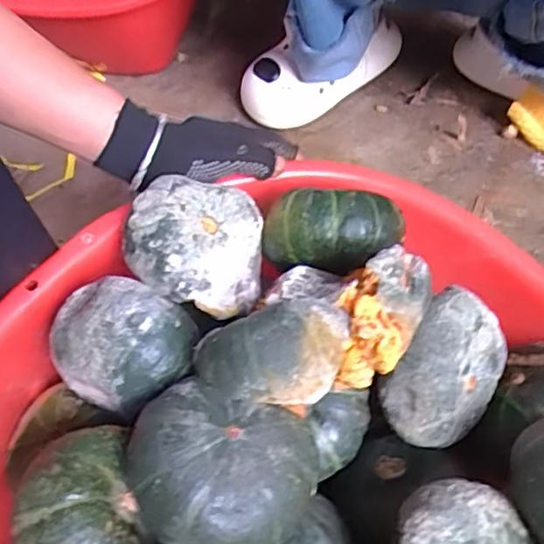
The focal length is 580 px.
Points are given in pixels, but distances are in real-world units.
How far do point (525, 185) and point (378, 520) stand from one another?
46.6cm

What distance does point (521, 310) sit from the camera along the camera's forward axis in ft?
1.484

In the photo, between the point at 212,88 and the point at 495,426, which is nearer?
the point at 495,426

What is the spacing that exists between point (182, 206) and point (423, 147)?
44.5 centimetres

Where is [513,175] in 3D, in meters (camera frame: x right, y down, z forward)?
(0.285, -0.114, 0.683)

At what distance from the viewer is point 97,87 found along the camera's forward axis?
40.7 cm

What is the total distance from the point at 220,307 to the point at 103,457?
4.49 inches

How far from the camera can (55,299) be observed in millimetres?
422

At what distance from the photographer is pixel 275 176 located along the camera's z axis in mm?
460

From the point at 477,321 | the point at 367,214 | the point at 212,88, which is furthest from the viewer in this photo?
the point at 212,88

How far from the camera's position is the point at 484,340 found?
384mm

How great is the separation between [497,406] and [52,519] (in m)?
0.301

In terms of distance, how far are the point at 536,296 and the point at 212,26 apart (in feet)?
2.574

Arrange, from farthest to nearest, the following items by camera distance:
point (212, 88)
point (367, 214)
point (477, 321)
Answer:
point (212, 88) > point (367, 214) > point (477, 321)

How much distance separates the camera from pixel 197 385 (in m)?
0.321

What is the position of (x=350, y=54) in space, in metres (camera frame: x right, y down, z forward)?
(0.095, -0.264, 0.705)

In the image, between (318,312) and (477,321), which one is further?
(477,321)

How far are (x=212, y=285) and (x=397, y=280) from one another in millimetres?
118

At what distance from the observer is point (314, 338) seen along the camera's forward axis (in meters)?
0.316

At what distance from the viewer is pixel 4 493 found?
0.414 meters

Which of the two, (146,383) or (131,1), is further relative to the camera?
(131,1)

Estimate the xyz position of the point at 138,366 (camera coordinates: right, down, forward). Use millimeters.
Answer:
(-77, 55, 336)

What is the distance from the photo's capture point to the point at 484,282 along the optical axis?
1.502ft
